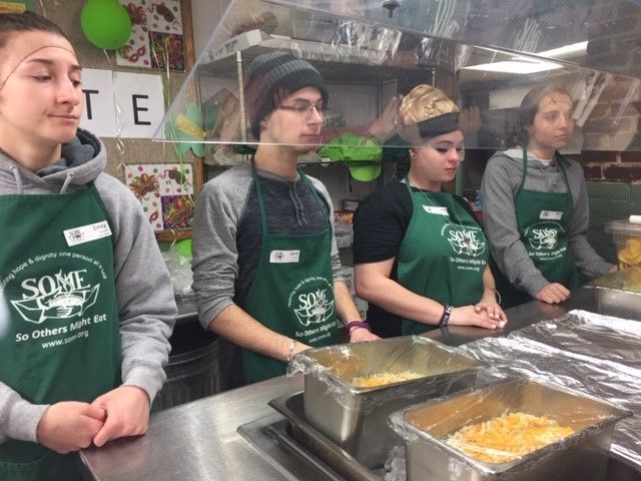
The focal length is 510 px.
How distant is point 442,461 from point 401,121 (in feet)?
2.12

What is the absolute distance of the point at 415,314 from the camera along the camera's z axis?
1451 millimetres

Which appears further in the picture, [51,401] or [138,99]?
[138,99]

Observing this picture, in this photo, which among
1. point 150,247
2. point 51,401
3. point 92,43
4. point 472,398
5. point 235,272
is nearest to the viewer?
point 472,398

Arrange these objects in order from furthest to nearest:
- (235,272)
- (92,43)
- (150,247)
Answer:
(92,43), (235,272), (150,247)

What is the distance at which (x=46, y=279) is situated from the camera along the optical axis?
91 cm

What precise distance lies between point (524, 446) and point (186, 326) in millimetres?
1540

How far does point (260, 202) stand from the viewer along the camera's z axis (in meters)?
1.32

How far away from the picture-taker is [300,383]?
100cm

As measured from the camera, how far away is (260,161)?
1361mm

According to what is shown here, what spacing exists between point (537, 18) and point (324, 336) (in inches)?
36.0

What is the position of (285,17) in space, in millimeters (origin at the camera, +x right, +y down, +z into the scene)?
(-54, -349, 801)

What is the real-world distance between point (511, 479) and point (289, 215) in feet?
2.98

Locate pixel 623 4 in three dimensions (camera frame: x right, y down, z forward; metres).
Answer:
(0.68, -0.53, 1.14)

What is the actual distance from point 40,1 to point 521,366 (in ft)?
7.28

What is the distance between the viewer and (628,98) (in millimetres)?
1412

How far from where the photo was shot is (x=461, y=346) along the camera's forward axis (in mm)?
1181

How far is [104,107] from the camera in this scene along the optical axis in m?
2.28

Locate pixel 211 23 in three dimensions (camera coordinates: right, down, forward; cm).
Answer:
(-53, -106, 250)

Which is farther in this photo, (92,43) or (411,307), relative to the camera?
(92,43)

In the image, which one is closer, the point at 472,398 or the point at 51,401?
the point at 472,398

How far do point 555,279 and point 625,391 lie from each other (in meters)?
1.03

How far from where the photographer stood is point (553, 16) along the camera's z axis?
1.10 meters
